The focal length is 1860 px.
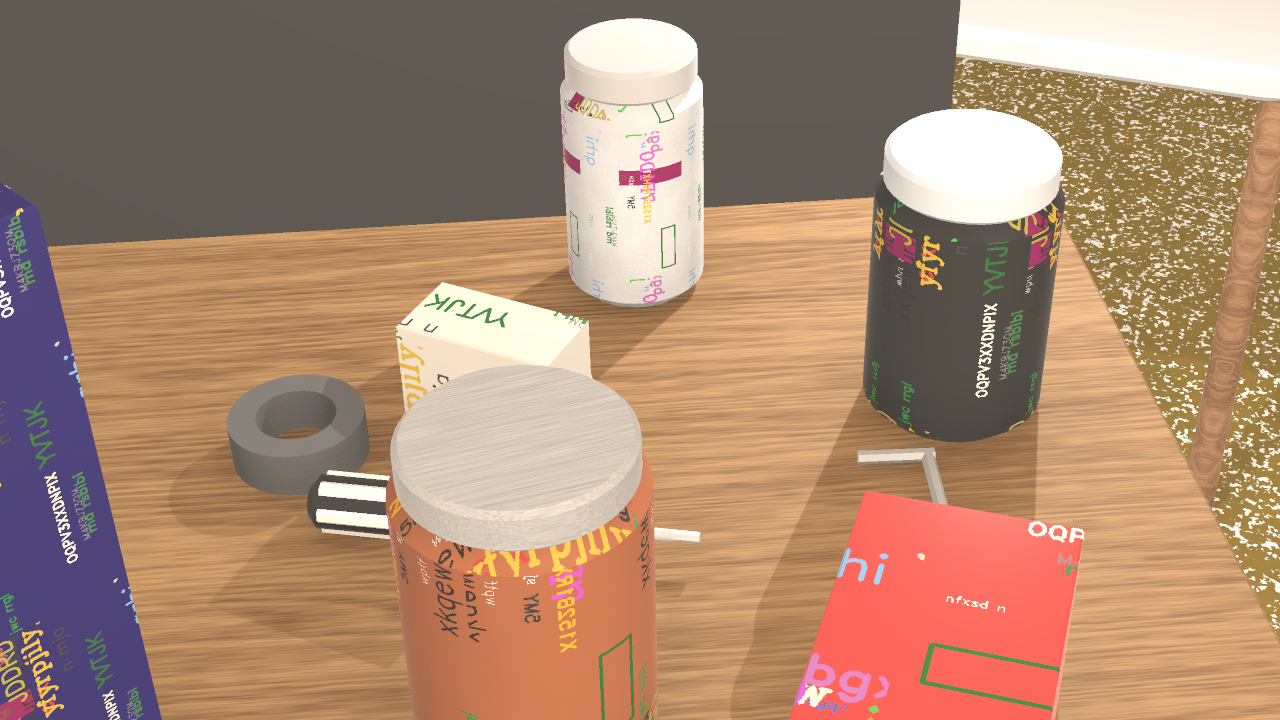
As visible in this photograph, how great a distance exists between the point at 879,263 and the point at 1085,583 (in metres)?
0.144

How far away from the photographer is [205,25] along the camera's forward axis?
1.071 metres

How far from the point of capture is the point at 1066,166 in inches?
88.79

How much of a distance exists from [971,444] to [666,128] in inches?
7.12

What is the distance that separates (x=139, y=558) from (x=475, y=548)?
22.0 centimetres

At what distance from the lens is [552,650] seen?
545 millimetres

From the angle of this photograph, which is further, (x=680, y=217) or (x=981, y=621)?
(x=680, y=217)

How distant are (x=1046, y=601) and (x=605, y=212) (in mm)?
308

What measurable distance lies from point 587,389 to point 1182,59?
41.13 inches

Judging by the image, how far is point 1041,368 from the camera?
2.429ft

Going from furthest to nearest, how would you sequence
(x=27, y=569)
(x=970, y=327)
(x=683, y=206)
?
(x=683, y=206) > (x=970, y=327) > (x=27, y=569)

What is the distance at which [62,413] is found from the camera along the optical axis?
509 millimetres

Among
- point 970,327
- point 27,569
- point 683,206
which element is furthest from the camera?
point 683,206

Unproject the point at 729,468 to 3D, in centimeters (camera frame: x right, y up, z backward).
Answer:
(3.5, -4.3, -73.3)

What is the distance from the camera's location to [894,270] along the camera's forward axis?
0.708 m

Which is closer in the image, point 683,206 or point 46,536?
point 46,536

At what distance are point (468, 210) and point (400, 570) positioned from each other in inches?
24.57

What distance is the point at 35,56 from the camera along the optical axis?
107.4cm

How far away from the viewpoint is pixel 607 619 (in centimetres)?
54.9

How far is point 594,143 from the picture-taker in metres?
0.778

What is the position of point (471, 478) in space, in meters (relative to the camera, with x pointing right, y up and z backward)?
(-0.048, -0.034, -0.531)

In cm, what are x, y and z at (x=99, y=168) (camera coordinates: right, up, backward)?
(-32.6, 11.5, -111.9)
